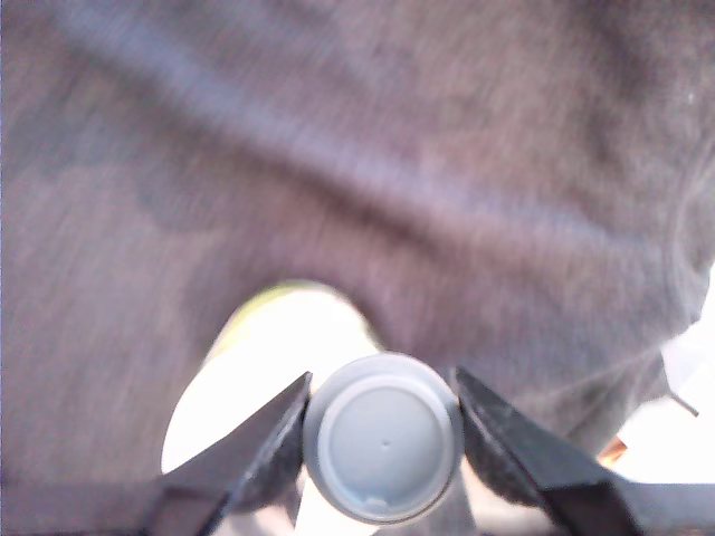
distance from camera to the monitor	Not in this picture
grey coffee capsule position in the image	(x=382, y=438)
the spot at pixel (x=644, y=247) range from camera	0.25 metres
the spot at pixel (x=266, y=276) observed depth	0.22 metres
